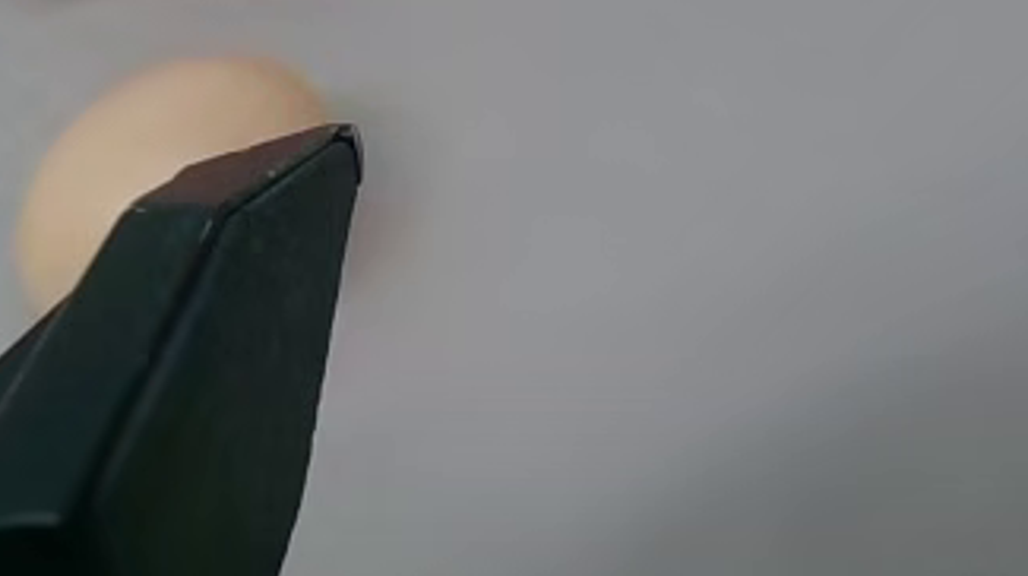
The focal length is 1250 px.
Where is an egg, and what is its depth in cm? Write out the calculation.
Pixel: (181, 115)
Edge pixels: (17, 242), (279, 65)
Apparent size = √((279 − 17)² + (242 − 65)²) = 316 px
Actual size ≈ 4.4 cm
Distance = focal length × actual size ÷ apparent size = 1250 × 4.4 ÷ 316 = 17.4 cm
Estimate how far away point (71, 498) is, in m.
0.058
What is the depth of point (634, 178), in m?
0.210
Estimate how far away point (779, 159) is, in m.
0.215
